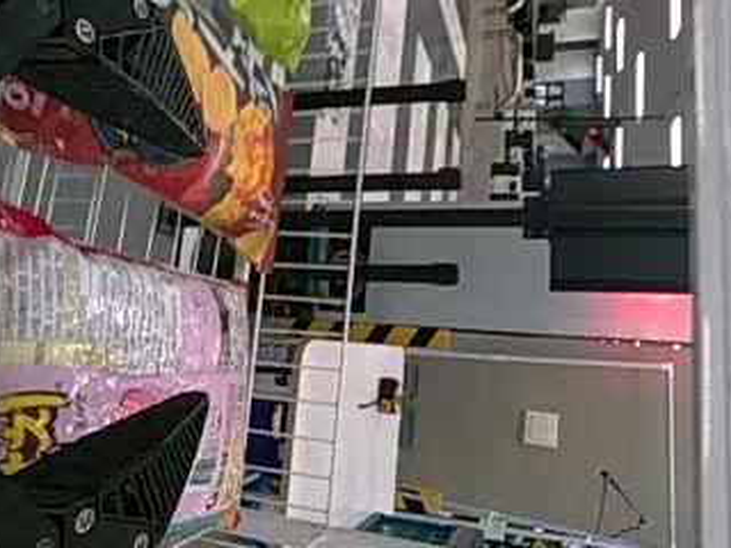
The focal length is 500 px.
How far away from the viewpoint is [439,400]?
195.7 cm

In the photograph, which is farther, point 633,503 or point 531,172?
point 531,172

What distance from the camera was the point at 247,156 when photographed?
31.3 centimetres

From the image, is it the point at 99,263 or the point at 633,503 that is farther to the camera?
the point at 633,503

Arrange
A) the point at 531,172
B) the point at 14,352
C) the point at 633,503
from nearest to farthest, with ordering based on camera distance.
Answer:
1. the point at 14,352
2. the point at 633,503
3. the point at 531,172

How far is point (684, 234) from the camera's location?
1.15 meters

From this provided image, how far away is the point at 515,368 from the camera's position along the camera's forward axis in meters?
1.88

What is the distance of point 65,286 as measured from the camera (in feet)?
0.72

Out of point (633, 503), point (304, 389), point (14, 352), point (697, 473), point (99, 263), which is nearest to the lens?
point (14, 352)

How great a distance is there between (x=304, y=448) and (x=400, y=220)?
2.344 ft

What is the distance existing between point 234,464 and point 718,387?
30.7 centimetres

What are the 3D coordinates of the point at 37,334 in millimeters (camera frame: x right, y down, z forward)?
(-129, 24, 204)

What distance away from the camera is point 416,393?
6.483 feet

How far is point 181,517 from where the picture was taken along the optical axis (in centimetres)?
28.0

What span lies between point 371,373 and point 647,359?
122.8cm

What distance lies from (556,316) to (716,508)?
1.65m

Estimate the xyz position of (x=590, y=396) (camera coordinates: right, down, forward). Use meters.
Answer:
(0.827, 0.449, 1.763)

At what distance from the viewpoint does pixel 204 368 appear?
0.950 ft

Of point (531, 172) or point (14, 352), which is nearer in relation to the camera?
point (14, 352)

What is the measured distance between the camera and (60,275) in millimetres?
219

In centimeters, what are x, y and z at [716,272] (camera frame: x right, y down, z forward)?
(22.9, -0.1, 30.7)

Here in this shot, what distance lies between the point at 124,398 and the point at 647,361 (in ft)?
6.24

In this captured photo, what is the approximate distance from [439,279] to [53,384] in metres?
1.42
